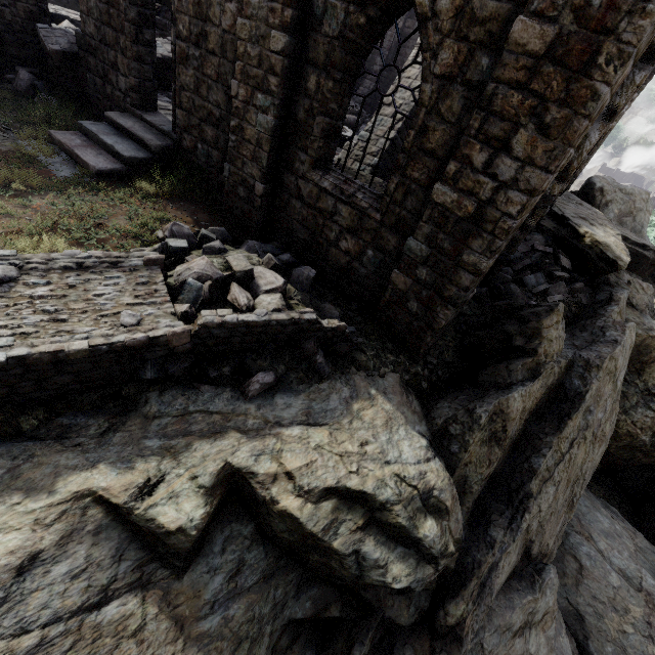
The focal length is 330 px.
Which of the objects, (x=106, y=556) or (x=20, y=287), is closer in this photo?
(x=106, y=556)

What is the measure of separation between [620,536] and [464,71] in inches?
609

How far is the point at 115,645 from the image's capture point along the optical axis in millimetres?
3186

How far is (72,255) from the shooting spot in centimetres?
486

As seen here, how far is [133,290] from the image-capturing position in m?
4.89

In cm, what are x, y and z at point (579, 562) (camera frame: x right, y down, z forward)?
(820, 764, 1065)

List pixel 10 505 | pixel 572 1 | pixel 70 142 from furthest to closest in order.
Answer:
pixel 70 142
pixel 572 1
pixel 10 505

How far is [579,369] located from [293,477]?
8.54m

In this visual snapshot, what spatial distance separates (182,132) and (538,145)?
865cm

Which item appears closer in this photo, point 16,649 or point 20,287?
point 16,649

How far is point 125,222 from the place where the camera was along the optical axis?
23.6ft

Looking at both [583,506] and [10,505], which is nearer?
[10,505]

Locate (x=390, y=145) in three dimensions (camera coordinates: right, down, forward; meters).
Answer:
(2.07, -5.96, 10.75)

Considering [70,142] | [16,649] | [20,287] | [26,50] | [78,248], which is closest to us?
[16,649]

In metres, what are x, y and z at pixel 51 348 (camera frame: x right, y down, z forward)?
(-3.15, 0.24, 3.74)

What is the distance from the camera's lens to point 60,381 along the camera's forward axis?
13.1 ft

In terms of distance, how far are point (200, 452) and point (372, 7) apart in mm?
7107

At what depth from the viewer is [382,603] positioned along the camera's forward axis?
16.4 ft

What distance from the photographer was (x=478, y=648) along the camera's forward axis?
6.29 meters

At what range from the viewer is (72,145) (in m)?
8.47

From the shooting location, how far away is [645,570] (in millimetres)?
10734

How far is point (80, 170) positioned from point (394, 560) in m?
10.6

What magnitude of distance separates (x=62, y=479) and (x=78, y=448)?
0.41m
